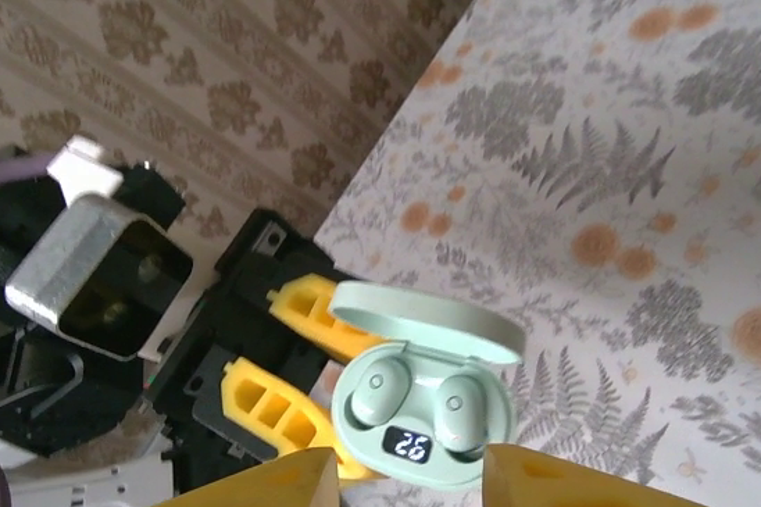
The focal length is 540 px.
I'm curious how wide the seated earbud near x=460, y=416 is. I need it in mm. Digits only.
14
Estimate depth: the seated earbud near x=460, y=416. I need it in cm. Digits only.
15.6
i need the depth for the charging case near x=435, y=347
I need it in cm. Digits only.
17.1
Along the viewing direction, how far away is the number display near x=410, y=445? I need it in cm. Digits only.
16.2
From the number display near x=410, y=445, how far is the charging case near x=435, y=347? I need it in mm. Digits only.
30
